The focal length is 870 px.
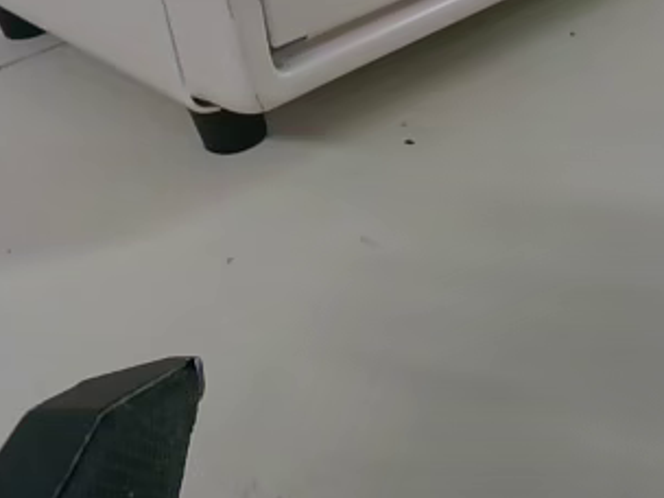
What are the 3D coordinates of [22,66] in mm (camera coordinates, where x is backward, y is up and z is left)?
(-333, 65, 110)

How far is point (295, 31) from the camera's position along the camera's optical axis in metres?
0.22

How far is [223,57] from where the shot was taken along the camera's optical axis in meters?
0.22

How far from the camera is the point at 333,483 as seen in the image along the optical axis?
0.15 metres

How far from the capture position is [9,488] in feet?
0.22

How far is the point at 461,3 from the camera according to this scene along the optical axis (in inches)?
9.75

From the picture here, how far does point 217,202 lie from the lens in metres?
0.24

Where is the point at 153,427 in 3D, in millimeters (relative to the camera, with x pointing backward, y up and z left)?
(-88, -18, 18)

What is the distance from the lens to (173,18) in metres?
0.23

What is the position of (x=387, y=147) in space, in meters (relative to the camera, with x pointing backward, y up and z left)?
(-0.252, 0.029, -0.016)

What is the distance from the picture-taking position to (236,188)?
0.25m

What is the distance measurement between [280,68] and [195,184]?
0.149 ft

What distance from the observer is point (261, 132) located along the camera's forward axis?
0.26m
